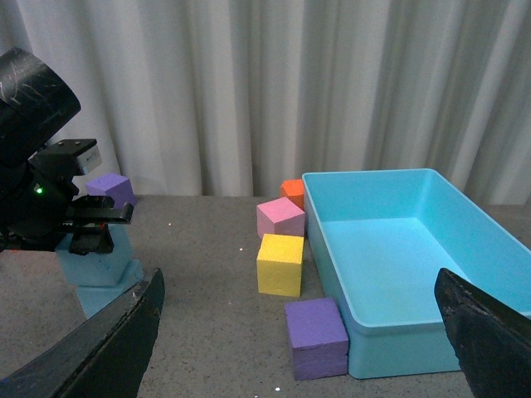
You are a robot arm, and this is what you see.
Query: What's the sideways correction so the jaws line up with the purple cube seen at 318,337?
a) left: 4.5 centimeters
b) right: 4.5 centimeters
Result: b
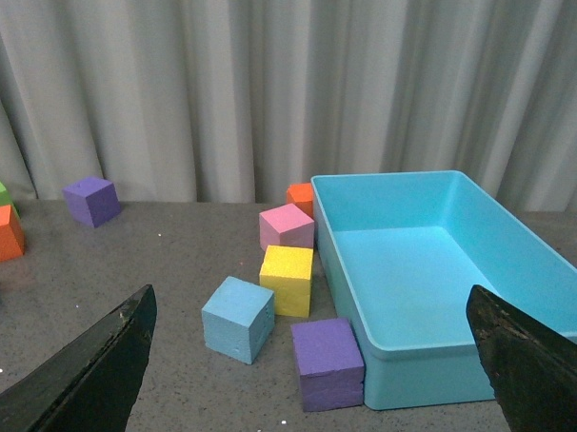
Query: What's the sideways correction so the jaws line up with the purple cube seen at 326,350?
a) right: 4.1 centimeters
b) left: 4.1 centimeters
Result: a
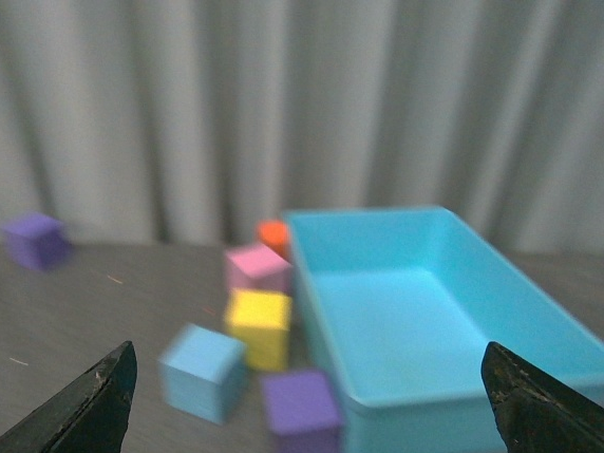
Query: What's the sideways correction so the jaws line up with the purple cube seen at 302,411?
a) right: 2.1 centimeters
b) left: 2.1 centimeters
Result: a
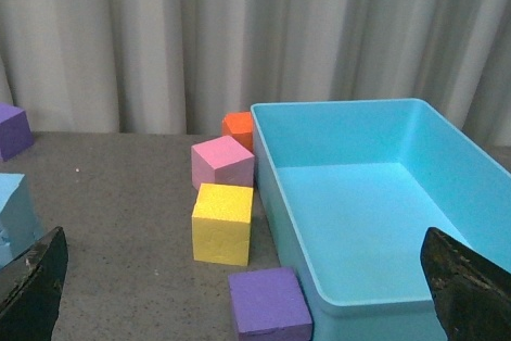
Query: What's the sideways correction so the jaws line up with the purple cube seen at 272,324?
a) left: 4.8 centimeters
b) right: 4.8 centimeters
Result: b
